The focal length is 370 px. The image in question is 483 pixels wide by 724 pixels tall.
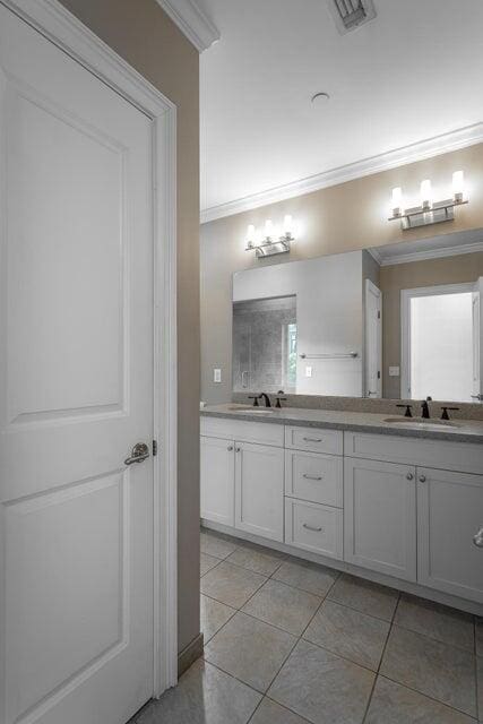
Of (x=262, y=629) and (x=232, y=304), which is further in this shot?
(x=232, y=304)

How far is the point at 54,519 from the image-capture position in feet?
3.43

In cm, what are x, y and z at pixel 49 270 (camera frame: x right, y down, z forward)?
(-54, -26, 103)

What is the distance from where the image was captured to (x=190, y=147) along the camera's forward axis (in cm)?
154

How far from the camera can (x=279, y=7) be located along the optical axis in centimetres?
151

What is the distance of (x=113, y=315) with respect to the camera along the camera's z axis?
1.22 m

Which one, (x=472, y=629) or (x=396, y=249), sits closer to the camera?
(x=472, y=629)

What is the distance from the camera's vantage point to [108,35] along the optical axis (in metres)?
1.18

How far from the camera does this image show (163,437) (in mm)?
1385

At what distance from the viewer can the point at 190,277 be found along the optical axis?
1527mm

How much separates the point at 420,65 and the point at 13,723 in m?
2.92

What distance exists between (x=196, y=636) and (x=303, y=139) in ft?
9.12

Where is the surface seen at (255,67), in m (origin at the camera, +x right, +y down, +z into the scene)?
(0.07, -1.45, 1.80)

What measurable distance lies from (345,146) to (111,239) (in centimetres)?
194

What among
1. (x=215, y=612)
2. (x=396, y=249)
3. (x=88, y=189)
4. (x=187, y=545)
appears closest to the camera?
(x=88, y=189)

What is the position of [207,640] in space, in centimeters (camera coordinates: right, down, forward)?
(-15, 124, 163)

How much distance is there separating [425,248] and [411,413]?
1.10 meters

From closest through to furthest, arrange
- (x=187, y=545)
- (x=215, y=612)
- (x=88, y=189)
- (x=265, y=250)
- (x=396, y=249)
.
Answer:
(x=88, y=189) → (x=187, y=545) → (x=215, y=612) → (x=396, y=249) → (x=265, y=250)

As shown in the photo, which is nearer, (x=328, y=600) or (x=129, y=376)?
(x=129, y=376)

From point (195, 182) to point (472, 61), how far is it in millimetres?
1493

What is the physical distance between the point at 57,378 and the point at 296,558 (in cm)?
196

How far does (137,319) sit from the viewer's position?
1.30 meters

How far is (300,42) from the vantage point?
166 cm
